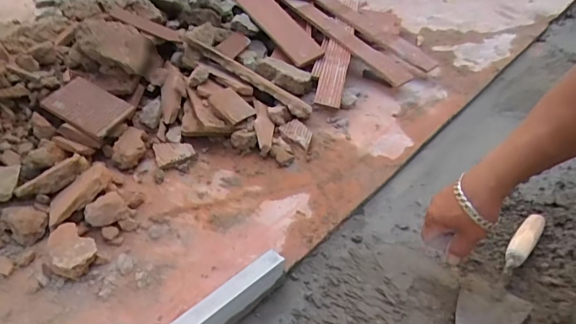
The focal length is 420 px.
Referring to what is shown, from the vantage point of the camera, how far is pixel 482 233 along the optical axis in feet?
1.68

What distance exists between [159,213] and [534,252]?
59.9 cm

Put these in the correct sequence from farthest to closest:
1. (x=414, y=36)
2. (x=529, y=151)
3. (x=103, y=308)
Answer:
(x=414, y=36) → (x=103, y=308) → (x=529, y=151)

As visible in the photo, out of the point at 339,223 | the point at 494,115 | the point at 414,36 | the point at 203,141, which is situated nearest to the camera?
the point at 339,223

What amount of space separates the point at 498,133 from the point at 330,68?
1.384ft

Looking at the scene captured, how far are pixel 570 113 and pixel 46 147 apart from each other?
0.78 metres

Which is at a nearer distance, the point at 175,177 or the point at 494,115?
the point at 175,177

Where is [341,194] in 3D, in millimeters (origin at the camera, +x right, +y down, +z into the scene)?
(94, 58, 744)

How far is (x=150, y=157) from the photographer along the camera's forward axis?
833 mm

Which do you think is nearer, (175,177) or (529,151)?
(529,151)

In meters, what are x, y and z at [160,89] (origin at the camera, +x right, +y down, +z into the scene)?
(-0.288, -0.163, 0.950)

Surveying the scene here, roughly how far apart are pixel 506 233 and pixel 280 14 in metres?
0.79

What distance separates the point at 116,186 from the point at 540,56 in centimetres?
134.0

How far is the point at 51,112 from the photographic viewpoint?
82.1cm

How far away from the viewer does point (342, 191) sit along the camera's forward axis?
29.52 inches

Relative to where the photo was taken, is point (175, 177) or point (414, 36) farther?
point (414, 36)

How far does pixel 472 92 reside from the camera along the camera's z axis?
109.0 centimetres

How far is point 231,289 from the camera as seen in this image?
0.53 m

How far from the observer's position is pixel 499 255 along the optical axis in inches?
25.93

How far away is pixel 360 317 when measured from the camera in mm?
569

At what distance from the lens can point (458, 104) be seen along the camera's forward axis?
40.21 inches

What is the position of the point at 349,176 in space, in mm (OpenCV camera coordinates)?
(115, 26, 787)

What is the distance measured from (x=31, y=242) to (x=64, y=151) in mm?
182
